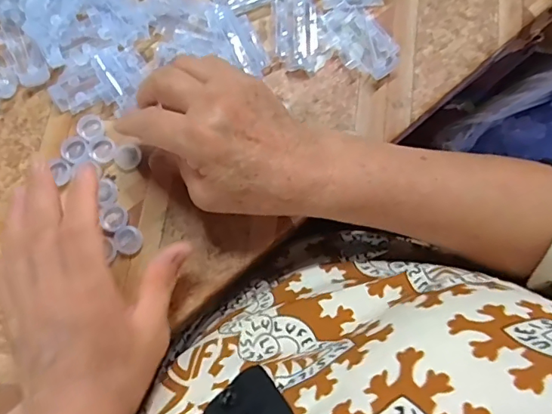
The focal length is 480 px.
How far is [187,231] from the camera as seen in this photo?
35.9cm

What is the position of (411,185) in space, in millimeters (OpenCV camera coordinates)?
(87, -15, 313)

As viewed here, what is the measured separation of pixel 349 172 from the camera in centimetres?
30.9

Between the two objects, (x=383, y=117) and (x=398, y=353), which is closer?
(x=398, y=353)

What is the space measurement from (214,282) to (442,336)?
18.2cm

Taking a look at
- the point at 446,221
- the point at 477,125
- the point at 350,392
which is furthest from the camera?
the point at 477,125

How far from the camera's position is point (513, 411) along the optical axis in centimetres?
18.1

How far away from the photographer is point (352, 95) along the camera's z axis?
38.2 centimetres

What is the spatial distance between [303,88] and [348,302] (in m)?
0.181

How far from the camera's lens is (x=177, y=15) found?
1.240ft

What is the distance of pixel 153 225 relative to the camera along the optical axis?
14.19 inches

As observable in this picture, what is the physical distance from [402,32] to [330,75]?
7.2cm

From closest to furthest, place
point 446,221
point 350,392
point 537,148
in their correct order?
point 350,392 → point 446,221 → point 537,148

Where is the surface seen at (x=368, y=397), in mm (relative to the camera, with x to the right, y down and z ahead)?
(37, 78, 207)

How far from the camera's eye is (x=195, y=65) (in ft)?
1.032

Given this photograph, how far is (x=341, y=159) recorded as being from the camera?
1.025ft

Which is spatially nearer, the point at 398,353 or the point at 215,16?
the point at 398,353

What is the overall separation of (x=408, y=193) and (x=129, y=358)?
0.198 metres

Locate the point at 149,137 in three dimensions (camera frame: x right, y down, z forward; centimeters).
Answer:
(-8.4, -4.6, 30.8)

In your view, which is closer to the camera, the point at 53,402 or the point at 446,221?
the point at 53,402

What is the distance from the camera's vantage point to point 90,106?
1.213ft

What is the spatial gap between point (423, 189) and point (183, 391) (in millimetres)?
194

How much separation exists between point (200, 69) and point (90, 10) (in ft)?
0.433
